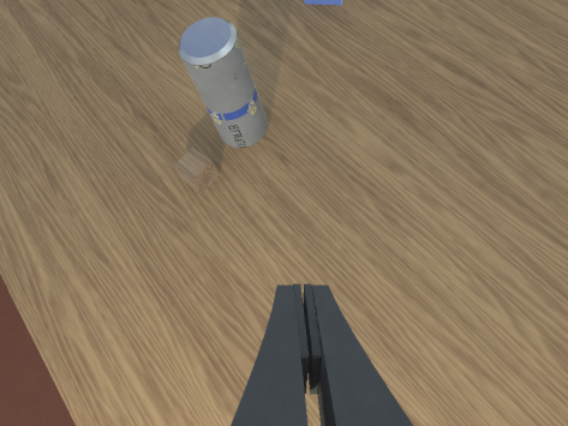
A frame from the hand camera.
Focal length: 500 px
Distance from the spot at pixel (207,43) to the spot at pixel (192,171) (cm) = 12.8
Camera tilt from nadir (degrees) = 29
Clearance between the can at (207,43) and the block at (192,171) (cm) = 3.1
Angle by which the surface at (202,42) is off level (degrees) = 0
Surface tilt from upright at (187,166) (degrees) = 89
